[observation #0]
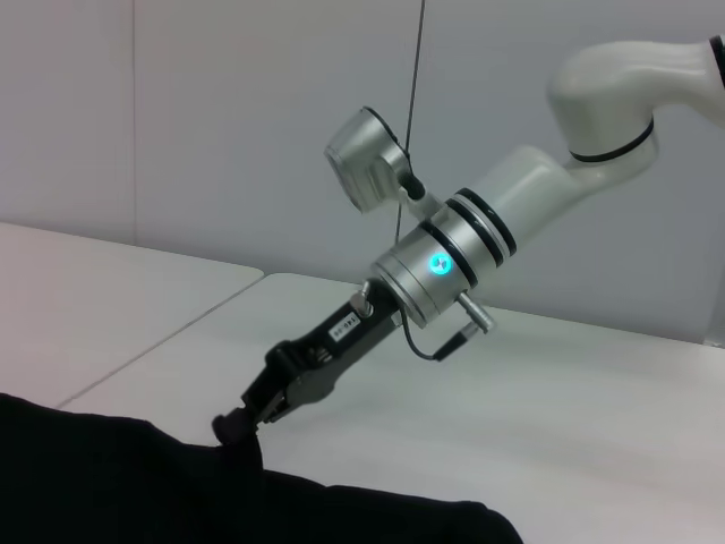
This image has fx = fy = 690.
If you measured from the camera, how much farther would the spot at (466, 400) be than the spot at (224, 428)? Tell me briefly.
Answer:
Close to 128 mm.
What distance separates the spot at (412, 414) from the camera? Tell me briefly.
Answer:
583 mm from the camera.
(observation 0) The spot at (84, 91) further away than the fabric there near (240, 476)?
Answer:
yes
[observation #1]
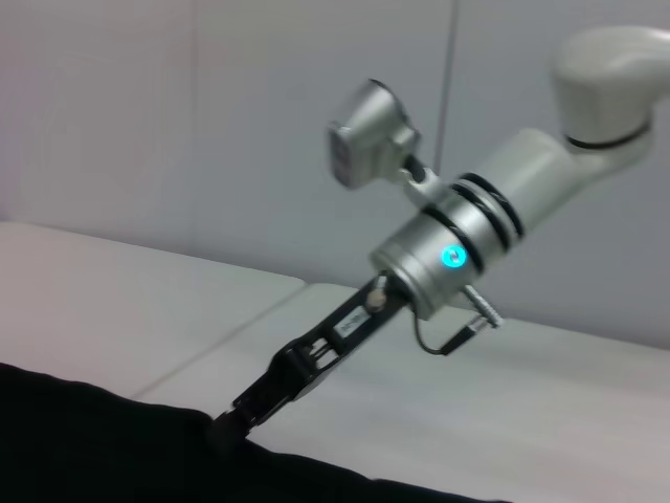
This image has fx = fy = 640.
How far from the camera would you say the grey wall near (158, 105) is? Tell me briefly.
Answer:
Roughly 977 mm.
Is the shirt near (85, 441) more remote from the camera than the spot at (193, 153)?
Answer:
no
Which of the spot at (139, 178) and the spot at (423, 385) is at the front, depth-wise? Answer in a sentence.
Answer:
It's the spot at (423, 385).
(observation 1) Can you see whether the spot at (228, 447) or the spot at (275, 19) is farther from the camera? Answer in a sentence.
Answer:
The spot at (275, 19) is deeper.
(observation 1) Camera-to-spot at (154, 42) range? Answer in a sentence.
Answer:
I'd estimate 954 mm.
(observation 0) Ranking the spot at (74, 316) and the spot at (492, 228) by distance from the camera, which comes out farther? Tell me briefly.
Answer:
Farther: the spot at (74, 316)
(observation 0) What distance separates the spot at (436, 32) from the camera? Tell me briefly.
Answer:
Around 818 mm.
